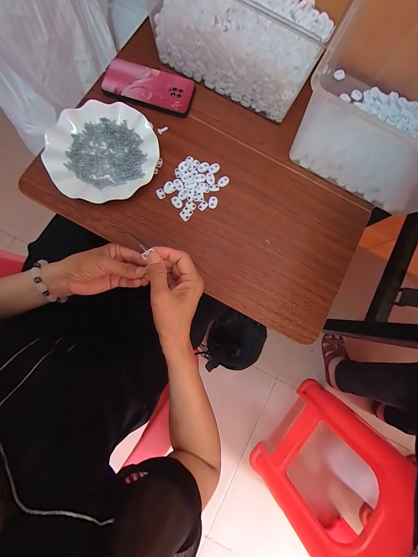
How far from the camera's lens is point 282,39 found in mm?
371

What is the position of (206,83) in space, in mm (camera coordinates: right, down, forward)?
(-6, -386, 427)

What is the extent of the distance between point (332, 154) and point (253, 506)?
1.167 meters

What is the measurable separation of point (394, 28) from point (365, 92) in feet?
0.285

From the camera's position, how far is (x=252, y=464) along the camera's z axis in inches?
31.26

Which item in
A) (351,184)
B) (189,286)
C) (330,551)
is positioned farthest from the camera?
(330,551)

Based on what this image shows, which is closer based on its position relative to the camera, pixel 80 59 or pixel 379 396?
pixel 80 59

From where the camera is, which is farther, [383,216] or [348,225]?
[383,216]

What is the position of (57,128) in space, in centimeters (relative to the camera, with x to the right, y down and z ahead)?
(-26.6, -26.3, 37.9)

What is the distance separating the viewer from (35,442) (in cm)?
32.1

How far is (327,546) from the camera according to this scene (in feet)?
1.586

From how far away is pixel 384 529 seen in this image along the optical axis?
436 millimetres

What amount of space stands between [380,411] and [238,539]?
696 millimetres

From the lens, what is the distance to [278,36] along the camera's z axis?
0.375m

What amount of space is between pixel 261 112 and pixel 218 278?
342mm

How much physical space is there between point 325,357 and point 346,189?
0.677m

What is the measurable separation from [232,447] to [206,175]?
92.9 centimetres

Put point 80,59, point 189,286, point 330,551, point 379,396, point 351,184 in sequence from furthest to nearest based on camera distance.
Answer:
point 379,396 > point 80,59 > point 330,551 > point 351,184 > point 189,286

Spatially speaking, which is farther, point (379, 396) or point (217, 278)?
point (379, 396)

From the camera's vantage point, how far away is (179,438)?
0.307 m

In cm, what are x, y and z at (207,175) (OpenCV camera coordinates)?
(-0.3, -18.8, 39.4)

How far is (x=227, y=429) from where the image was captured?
82.3cm

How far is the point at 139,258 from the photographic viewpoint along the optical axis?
329 millimetres
